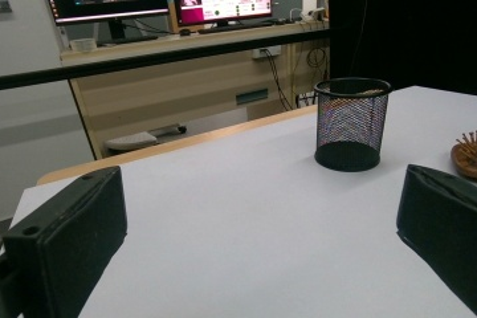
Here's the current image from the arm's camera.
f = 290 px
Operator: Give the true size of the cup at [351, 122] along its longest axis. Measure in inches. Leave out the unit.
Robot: 5.0
